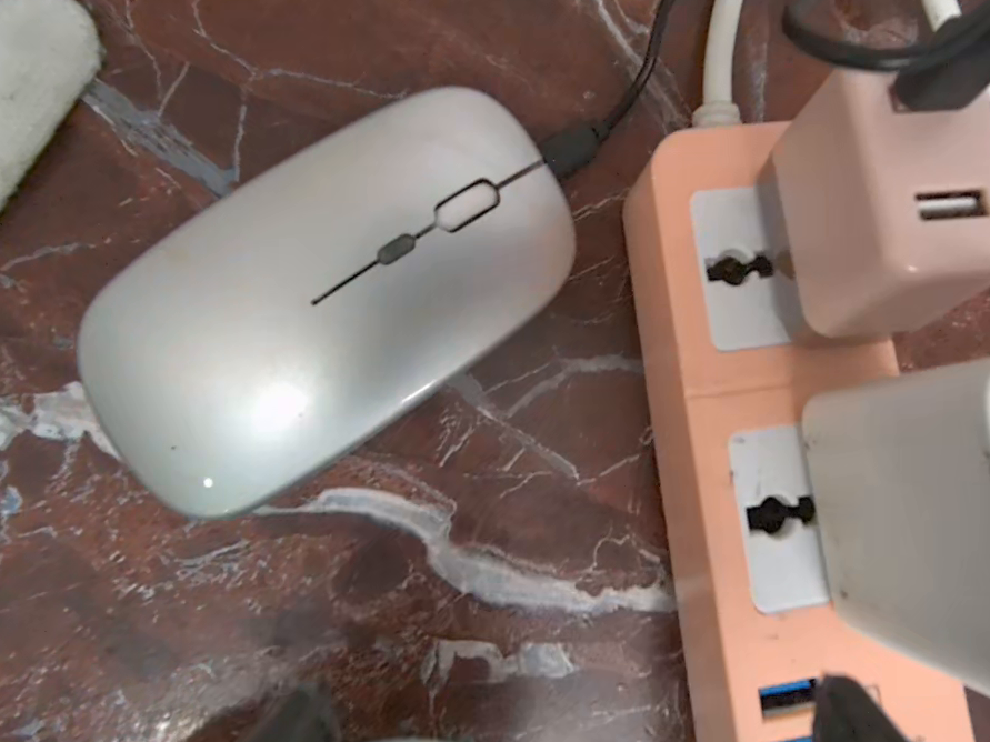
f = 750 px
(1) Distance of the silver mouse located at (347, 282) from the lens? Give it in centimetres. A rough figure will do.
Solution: 16 centimetres
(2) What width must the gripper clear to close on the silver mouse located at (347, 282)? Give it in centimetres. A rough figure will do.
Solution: 6 centimetres
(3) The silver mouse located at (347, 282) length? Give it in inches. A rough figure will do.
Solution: 4 inches
